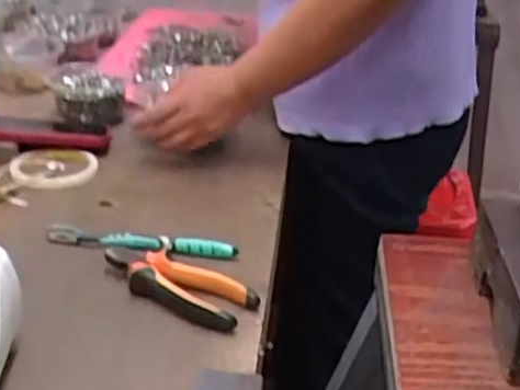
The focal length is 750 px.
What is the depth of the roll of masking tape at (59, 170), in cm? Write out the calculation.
Edges: (8, 169), (98, 169)
Real span parallel to the image plane ≈ 10.6 cm
Apparent span = 98 − 8 = 90 px
Distance = focal length × real span / apparent span = 750 × 10.6 / 90 = 88.3 cm
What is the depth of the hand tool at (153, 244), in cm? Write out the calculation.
Edges: (47, 233), (238, 252)
Real span parallel to the image plane ≈ 19.1 cm
Apparent span = √((238 − 47)² + (252 − 233)²) = 192 px
Distance = focal length × real span / apparent span = 750 × 19.1 / 192 = 74.6 cm
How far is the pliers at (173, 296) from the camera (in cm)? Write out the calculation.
Edges: (105, 249), (257, 309)
Real span parallel to the image plane ≈ 14.8 cm
Apparent span = √((257 − 105)² + (309 − 249)²) = 163 px
Distance = focal length × real span / apparent span = 750 × 14.8 / 163 = 68.1 cm
